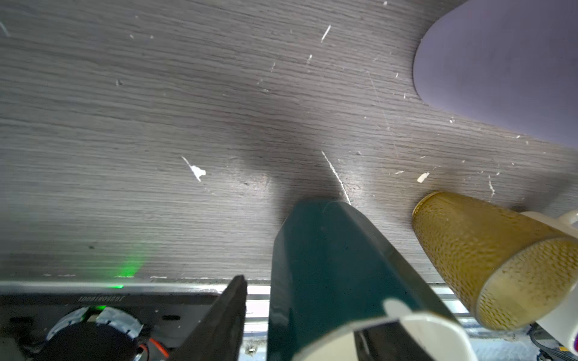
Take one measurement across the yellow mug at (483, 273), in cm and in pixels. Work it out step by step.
Physical size: about 6.8 cm
Endpoints: (469, 310), (510, 209)
Size in pixels = sqrt((510 - 469)^2 + (310 - 209)^2) = 109 px
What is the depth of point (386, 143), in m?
0.16
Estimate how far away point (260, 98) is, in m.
0.13
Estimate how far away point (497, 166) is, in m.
0.18
